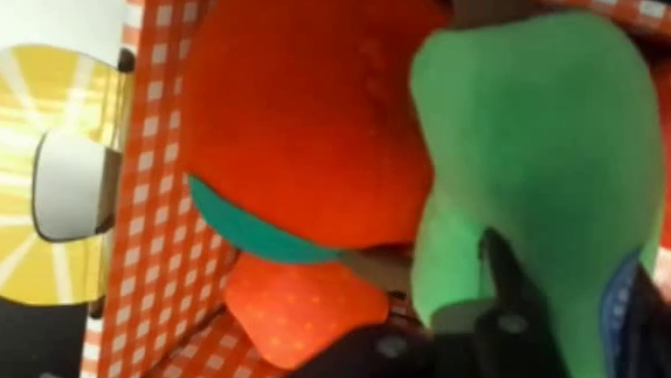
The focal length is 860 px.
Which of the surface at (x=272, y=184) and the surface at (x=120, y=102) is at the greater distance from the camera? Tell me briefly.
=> The surface at (x=120, y=102), by depth.
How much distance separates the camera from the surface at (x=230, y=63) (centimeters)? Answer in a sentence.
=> Its depth is about 20.2 cm.
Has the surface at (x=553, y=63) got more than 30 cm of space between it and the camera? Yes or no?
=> No.
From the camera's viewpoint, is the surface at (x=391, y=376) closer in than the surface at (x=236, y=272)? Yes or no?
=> Yes.
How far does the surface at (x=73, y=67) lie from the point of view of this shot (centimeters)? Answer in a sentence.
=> The camera is 22.4 cm from the surface at (x=73, y=67).
